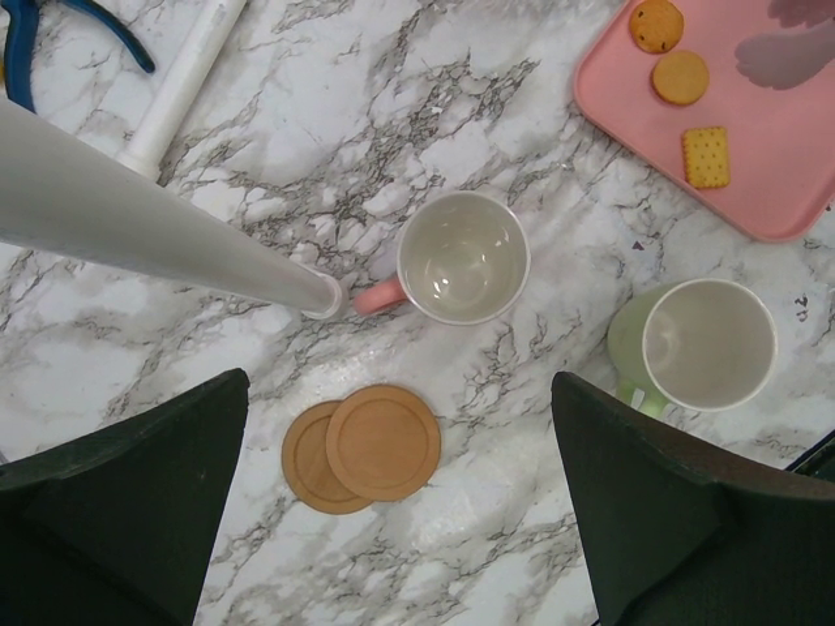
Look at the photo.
- If the left half of the photo were blacked out, could you still see the square cracker?
- yes
- If the photo is revealed on screen with an upward wipe, which of the pink mug at (x=462, y=248) or the pale green mug at (x=694, y=342) shows up first?
- the pale green mug
- If the square cracker had been mistakenly moved to exactly where the pink mug at (x=462, y=248) is, which way would it need to go back in the image, right or left?
- right
- From the camera's view, which way should the gripper move to reach the pale green mug at (x=694, y=342): left or right?
- right
- Suppose you tipped the photo onto its side so its top edge faced right. Which of the pale green mug at (x=694, y=342) or the pink mug at (x=462, y=248) would sit nearer the left edge?
- the pale green mug
